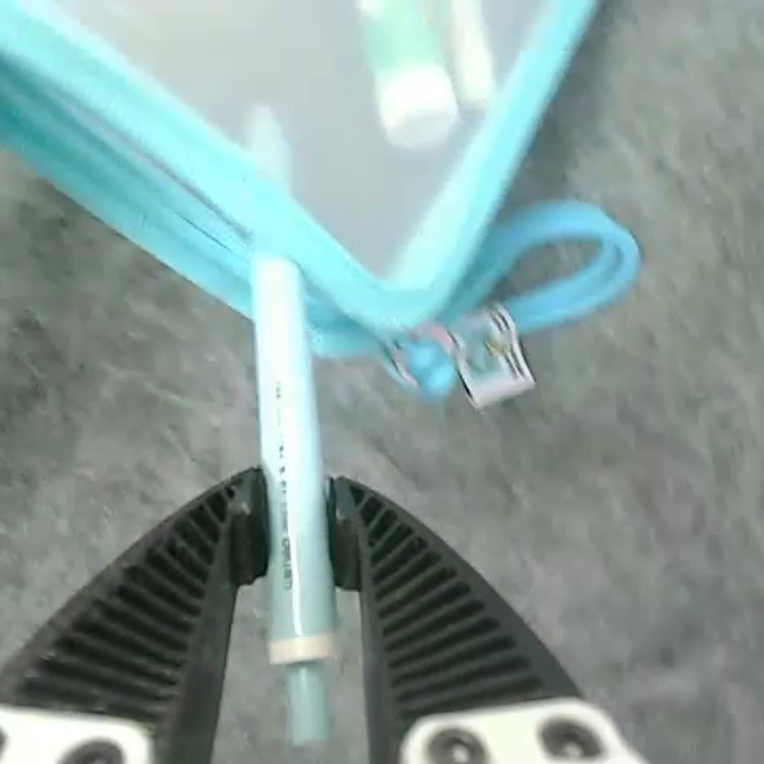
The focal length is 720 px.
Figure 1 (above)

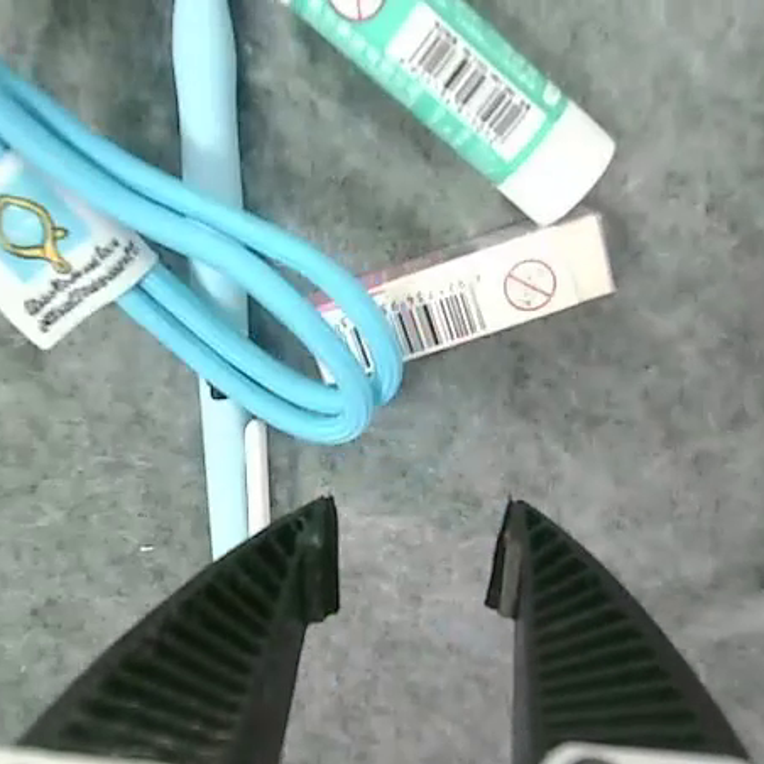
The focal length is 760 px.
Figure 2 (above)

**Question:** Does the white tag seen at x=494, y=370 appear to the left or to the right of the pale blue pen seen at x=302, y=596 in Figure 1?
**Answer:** right

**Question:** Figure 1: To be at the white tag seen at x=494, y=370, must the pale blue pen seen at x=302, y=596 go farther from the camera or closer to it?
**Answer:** farther

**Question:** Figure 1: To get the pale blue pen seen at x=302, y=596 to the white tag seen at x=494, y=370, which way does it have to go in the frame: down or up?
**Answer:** up

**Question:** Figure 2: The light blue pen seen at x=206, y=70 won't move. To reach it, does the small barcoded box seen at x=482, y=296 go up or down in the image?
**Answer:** up

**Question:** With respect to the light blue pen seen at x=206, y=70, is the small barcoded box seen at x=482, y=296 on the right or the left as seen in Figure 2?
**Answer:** right

